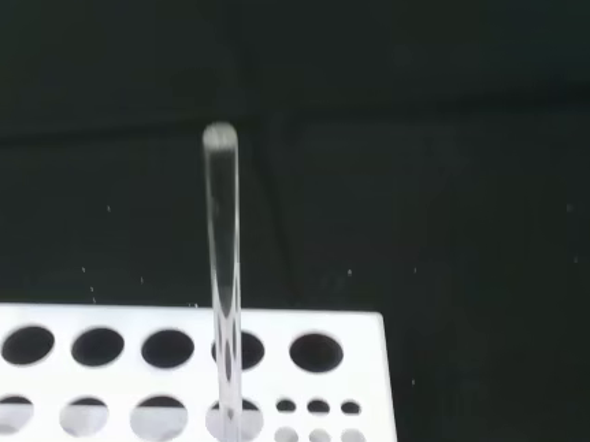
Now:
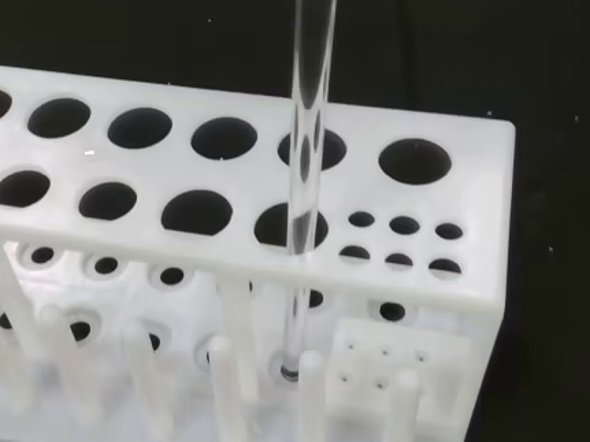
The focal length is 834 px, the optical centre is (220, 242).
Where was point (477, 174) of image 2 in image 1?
[362, 358]
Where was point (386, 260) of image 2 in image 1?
[310, 438]
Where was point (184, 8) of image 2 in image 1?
[85, 197]
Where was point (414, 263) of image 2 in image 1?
[330, 438]
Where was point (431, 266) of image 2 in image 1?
[343, 438]
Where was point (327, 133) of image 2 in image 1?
[245, 336]
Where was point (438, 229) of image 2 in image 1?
[343, 407]
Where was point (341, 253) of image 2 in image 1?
[276, 436]
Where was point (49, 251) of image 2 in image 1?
hidden
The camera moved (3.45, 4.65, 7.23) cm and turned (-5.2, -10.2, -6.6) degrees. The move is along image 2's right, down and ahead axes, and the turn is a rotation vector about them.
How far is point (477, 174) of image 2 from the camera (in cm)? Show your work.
Match in image 1: (362, 358)
Lens distortion: small
Corrected for the turn = (362, 358) rotated by (5.2, 10.2, 6.6) degrees = (508, 310)
Disparity in y = 310 − 174 = 136 px
Pixels from centre = 310 − 242 = 68 px
Depth = (focal length × move down − pixels from centre × move ahead) / disparity = (834 × 4.65 − 68 × 7.23) / 136 = (3878.1 − 491.64) / 136 = 3386.46 / 136 = 24.9 cm
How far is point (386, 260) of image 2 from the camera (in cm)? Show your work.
Match in image 1: (310, 438)
Lens distortion: small
Corrected for the turn = (310, 438) rotated by (5.2, 10.2, 6.6) degrees = (442, 382)
Disparity in y = 382 − 260 = 122 px
Pixels from centre = 382 − 242 = 140 px
Depth = (focal length × move down − pixels from centre × move ahead) / disparity = (834 × 4.65 − 140 × 7.23) / 122 = (3878.1 − 1012.2) / 122 = 2865.9 / 122 = 23.5 cm
